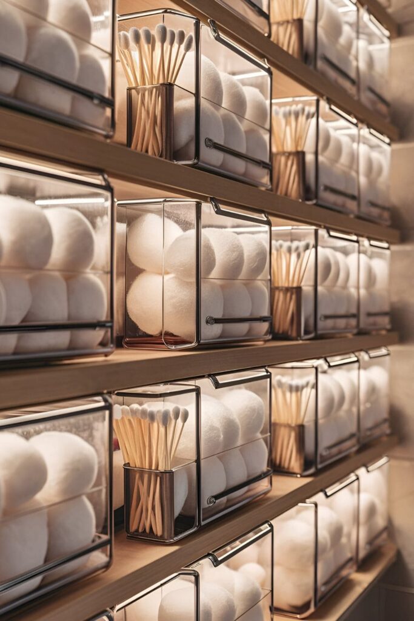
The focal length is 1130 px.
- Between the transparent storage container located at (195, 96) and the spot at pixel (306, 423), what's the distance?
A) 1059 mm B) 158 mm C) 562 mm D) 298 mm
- D
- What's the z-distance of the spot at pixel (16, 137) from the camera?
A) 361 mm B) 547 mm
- B
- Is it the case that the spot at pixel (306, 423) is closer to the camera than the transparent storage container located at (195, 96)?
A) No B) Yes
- A
